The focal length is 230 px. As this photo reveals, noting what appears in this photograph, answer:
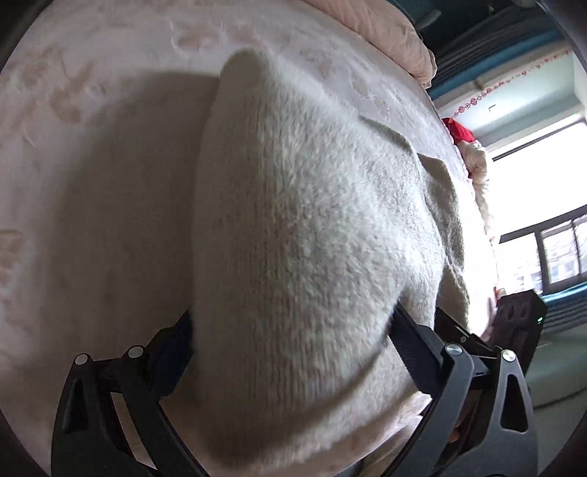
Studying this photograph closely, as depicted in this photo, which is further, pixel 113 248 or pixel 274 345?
pixel 113 248

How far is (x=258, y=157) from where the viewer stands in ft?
0.28

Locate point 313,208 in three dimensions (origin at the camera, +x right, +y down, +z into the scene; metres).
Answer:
(0.008, -0.012, 0.085)

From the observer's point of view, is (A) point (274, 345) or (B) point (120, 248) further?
(B) point (120, 248)

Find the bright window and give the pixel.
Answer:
[543,205]

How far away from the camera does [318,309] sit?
74 millimetres

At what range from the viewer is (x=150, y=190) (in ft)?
0.36

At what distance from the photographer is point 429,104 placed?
0.83 metres

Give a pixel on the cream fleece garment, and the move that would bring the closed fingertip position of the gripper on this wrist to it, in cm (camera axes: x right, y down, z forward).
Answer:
(312, 238), offset (0.7, -3.5, -5.0)

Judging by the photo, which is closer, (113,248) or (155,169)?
(113,248)

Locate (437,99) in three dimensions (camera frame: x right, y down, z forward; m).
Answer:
(1.205, -1.152, 1.320)

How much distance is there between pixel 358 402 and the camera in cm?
8.0

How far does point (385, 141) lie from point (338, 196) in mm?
111

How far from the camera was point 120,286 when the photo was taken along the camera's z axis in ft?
0.29

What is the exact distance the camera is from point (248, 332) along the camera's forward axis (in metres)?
0.07

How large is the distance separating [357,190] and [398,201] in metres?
0.04

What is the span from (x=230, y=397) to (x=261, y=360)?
0.02m

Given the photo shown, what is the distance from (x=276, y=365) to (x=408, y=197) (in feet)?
0.46

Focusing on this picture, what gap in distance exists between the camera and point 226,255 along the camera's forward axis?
7.7 cm
